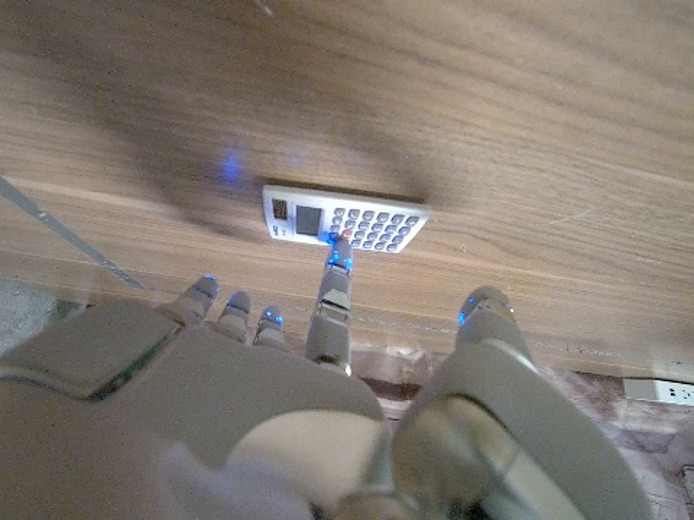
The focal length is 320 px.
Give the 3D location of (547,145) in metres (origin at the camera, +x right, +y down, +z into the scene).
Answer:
(0.070, -0.038, 0.127)

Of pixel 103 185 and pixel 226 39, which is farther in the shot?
pixel 103 185

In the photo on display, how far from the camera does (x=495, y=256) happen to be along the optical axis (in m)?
0.223

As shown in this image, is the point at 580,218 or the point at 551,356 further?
the point at 551,356

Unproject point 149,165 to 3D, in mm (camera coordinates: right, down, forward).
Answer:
(-95, -42, 146)

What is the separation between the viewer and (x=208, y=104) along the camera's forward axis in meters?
0.111

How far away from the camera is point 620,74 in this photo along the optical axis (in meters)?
0.100

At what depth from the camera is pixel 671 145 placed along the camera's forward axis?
12.5 centimetres

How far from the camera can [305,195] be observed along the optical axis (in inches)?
6.09

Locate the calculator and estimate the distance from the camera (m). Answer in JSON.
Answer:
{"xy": [346, 224], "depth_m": 0.176}

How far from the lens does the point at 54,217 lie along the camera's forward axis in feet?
0.689

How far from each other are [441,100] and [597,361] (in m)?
0.746

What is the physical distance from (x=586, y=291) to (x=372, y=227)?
8.09 inches

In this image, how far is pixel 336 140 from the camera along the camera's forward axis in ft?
0.416

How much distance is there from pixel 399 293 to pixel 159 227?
22.6 centimetres

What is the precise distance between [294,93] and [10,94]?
0.357 ft

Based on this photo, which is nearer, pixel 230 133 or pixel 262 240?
pixel 230 133

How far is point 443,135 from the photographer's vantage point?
4.83 inches
